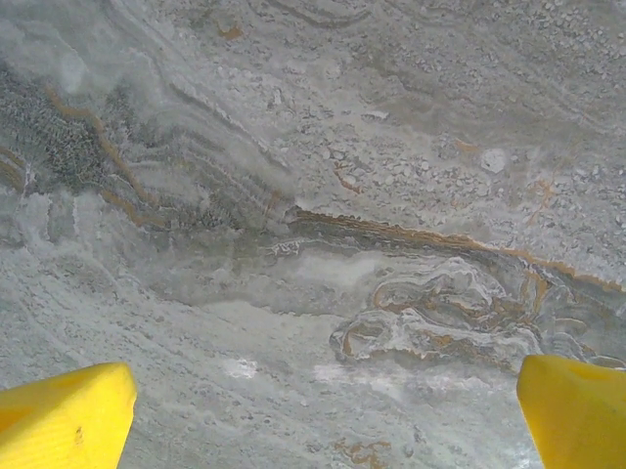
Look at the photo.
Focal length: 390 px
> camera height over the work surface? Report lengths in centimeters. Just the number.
16.5
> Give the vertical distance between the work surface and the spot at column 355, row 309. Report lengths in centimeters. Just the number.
0.0
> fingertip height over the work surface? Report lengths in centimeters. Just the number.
8.2
